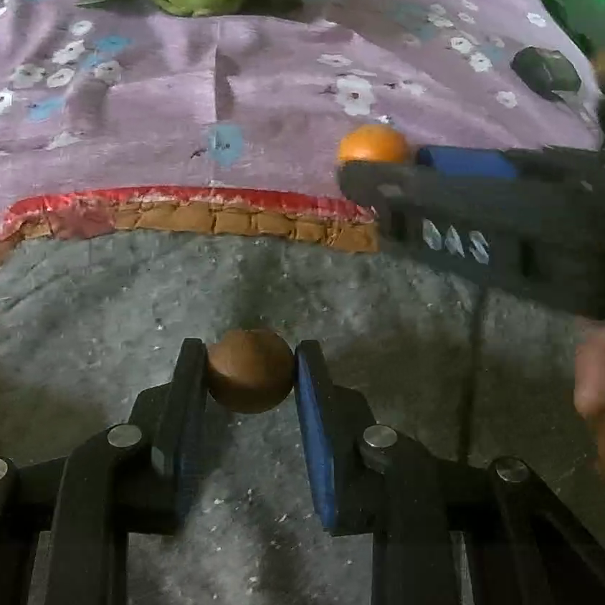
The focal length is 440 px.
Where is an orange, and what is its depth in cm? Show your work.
Location: (370, 142)
Endpoints: (339, 143), (408, 143)
Size in the image = 408 - 339 = 69 px
Actual size ≈ 3.2 cm
Depth = focal length × actual size / size in the image = 440 × 3.2 / 69 = 20.4 cm
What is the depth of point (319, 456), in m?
0.077
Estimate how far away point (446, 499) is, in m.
0.064
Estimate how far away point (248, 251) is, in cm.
17.0
